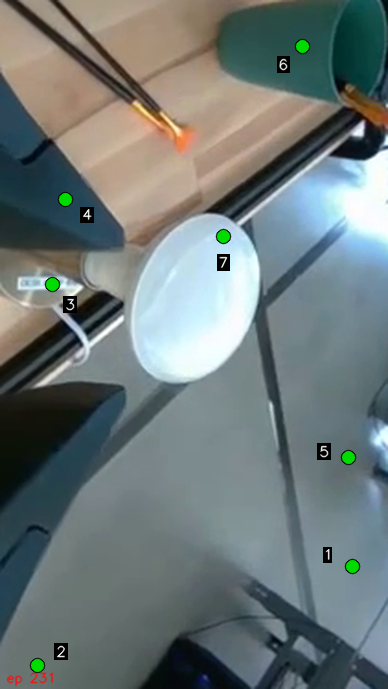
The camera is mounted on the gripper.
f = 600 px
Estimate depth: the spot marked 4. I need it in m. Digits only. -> 0.078
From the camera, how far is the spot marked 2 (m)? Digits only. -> 1.977
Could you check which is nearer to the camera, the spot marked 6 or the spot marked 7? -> spot marked 7
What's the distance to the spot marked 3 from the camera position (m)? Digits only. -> 0.421
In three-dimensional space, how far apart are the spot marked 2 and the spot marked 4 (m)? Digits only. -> 2.199
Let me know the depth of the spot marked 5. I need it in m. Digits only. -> 3.416
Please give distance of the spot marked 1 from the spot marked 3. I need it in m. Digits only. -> 4.016
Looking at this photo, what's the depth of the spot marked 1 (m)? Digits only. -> 4.001
